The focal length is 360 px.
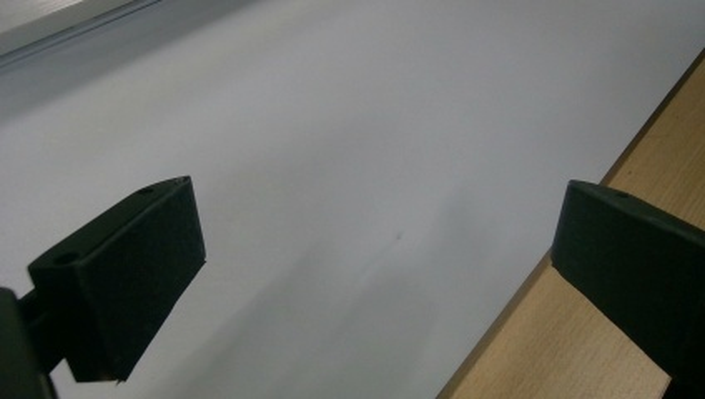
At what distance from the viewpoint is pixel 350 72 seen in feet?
0.624

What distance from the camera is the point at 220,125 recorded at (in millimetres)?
168

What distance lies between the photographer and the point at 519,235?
0.143 meters

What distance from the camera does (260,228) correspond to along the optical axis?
141 mm

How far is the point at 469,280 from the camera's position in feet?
0.436

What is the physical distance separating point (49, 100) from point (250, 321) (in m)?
0.152

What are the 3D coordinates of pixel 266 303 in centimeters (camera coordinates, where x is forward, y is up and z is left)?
(12.5, -3.6, 3.0)

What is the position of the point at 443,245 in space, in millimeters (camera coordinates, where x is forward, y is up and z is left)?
(140, -18, -35)

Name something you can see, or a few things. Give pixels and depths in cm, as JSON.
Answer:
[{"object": "white table sheet", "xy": [350, 142], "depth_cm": 16.5}, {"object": "wooden edge strip", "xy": [531, 349], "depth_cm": 13.7}]

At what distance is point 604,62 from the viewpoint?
20.3 cm

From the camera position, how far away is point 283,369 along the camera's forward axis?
114 millimetres

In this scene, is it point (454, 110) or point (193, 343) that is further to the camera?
point (454, 110)

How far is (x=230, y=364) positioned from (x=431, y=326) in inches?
2.65

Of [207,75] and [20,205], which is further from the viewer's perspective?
[207,75]

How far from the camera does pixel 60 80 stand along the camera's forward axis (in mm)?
180

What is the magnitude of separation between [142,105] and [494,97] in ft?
0.574

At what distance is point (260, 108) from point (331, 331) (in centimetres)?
11.0
